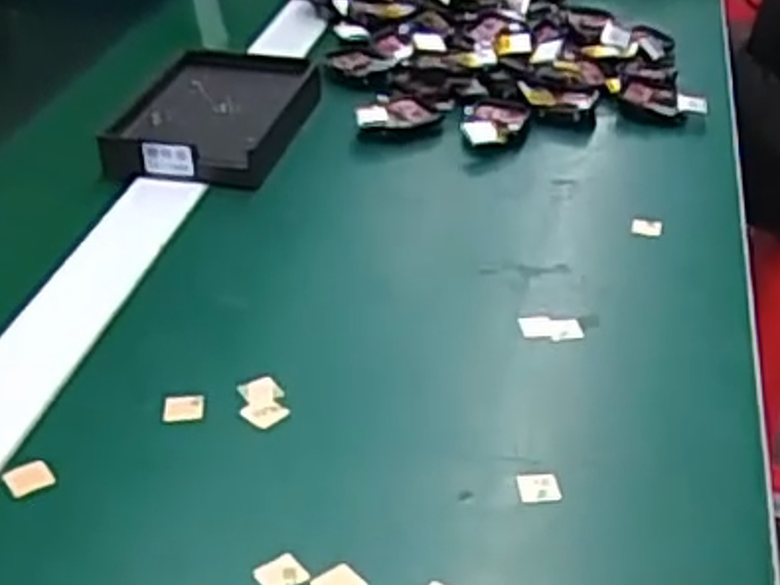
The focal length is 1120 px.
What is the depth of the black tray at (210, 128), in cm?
66.9
